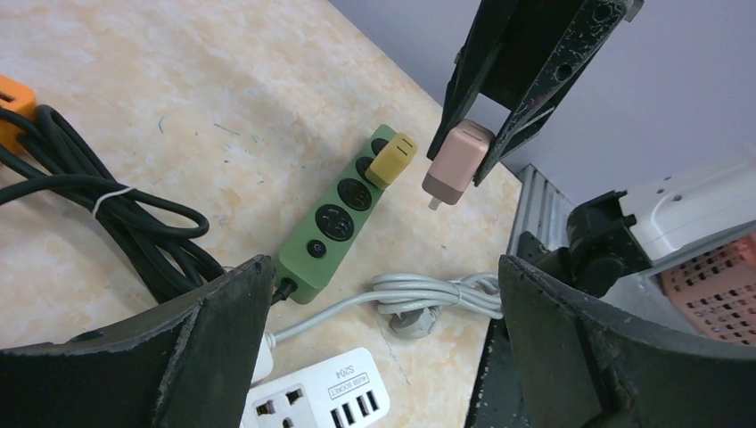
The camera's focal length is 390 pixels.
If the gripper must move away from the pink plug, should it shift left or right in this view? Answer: left
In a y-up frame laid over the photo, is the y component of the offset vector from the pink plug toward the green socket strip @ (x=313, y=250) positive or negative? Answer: negative
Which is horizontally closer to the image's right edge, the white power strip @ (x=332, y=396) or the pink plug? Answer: the pink plug
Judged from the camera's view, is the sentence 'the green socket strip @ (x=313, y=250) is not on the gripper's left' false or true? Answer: false
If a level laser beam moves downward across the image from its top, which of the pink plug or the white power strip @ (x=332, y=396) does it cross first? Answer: the pink plug
